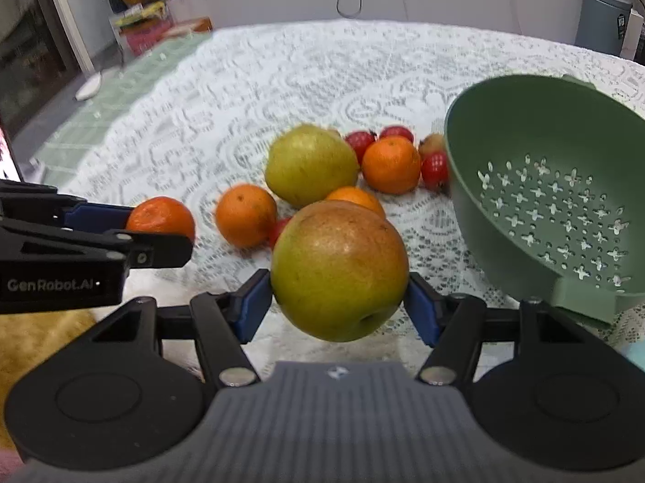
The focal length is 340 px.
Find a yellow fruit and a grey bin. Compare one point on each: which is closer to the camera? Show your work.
Yellow fruit: pixel (340, 269), depth ≈ 11.2 cm
Grey bin: pixel (594, 28), depth ≈ 108.3 cm
Depths: 11.2 < 108.3
Closer: yellow fruit
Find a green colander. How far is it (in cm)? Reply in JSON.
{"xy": [578, 212], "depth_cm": 23.6}
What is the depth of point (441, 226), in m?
0.245
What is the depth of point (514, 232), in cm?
23.5
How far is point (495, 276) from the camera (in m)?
0.173
